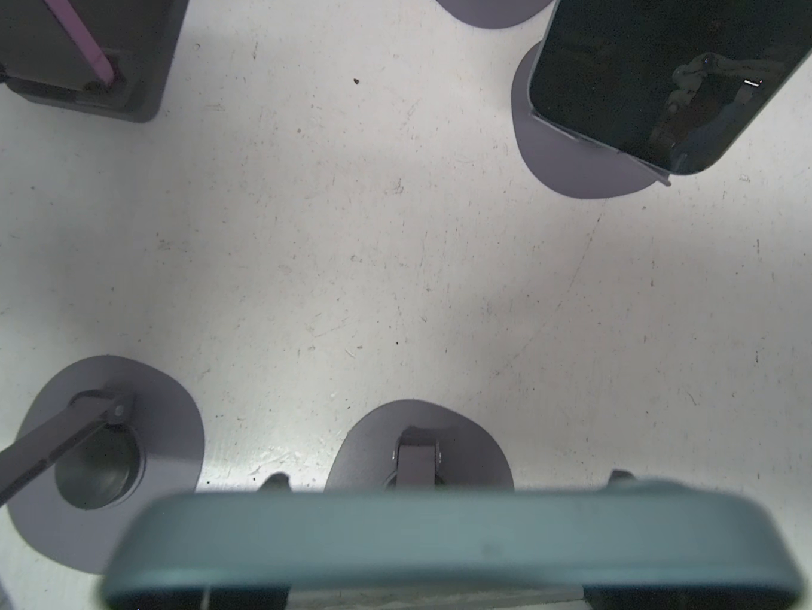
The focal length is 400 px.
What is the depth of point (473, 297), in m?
0.19
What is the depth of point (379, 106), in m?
0.20
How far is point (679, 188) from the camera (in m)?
0.20
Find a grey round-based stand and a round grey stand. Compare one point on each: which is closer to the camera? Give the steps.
Grey round-based stand: pixel (407, 424), depth ≈ 18.2 cm
Round grey stand: pixel (498, 0), depth ≈ 20.8 cm
Compare the depths: 18.2 < 20.8
Closer to the camera: grey round-based stand
